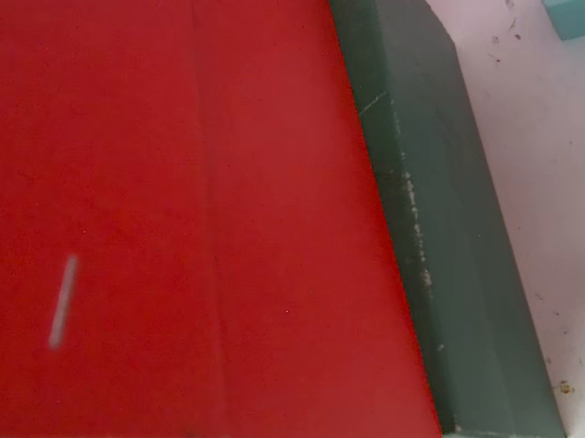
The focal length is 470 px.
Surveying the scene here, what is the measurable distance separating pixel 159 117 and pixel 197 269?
0.105ft

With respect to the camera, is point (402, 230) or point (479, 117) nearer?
point (402, 230)

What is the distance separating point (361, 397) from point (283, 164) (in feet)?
0.195

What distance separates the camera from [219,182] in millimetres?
106

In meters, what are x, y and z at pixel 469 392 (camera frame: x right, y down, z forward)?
(0.054, 0.049, 0.134)

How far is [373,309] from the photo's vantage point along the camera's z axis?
128 mm

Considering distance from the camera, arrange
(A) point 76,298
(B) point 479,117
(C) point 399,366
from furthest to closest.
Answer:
1. (B) point 479,117
2. (C) point 399,366
3. (A) point 76,298

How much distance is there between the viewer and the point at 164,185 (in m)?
0.095

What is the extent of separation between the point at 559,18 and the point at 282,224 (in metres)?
0.235

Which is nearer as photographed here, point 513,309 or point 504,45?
point 513,309

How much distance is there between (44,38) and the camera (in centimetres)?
9.2

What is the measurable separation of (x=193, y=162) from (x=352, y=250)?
0.051 meters

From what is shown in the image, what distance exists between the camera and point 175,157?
0.328 feet

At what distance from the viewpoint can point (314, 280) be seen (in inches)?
4.47

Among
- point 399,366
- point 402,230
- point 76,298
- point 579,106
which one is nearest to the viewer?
point 76,298

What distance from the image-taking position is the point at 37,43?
0.296 ft

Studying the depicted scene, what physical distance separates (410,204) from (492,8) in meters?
0.226

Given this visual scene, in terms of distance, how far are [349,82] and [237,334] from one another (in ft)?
0.413

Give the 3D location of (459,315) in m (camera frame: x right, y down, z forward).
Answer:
(0.056, 0.030, 0.150)

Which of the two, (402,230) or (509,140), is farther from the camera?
(509,140)

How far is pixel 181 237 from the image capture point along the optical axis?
0.092m

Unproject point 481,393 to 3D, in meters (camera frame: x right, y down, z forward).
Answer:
(0.060, 0.052, 0.141)

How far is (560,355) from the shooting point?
21.3 centimetres
